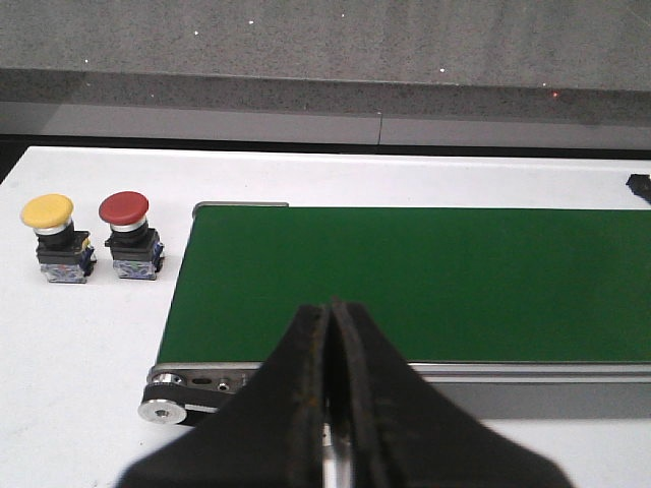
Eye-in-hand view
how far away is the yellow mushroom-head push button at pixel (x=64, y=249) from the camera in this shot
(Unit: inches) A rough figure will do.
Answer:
16in
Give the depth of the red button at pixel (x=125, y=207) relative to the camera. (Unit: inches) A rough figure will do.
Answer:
16in
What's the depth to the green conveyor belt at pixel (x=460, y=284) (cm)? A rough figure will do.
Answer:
37cm
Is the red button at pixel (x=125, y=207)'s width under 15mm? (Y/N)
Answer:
N
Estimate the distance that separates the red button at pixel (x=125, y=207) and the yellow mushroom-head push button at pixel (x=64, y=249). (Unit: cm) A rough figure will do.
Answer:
7cm
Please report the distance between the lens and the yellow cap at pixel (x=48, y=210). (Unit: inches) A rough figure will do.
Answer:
16in
